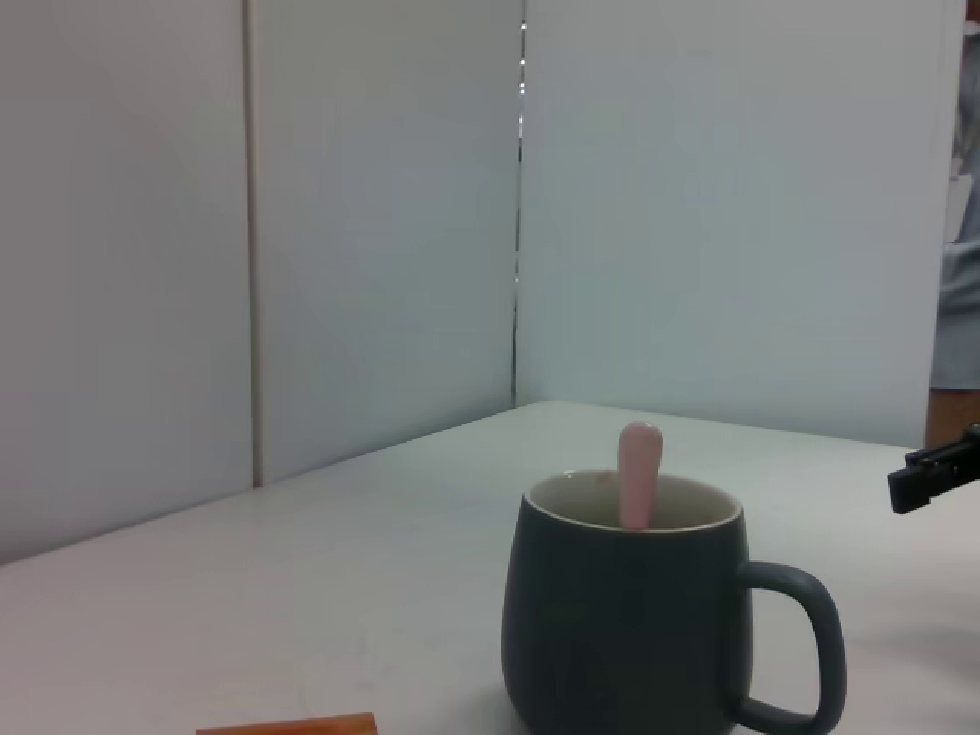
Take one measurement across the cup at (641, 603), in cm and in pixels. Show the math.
Real size ≈ 11.0 cm
Edge pixels: (506, 603), (832, 603)
Apparent size = 832 − 506 = 326 px
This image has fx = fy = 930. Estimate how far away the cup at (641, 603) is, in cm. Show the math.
Distance = focal length × real size ÷ apparent size = 930 × 11.0 ÷ 326 = 31.4 cm
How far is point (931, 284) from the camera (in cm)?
81.7
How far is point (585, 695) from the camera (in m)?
0.311
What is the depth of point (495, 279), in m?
0.938
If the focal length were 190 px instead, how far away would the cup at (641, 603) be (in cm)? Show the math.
Distance = focal length × real size ÷ apparent size = 190 × 11.0 ÷ 326 = 6.4 cm
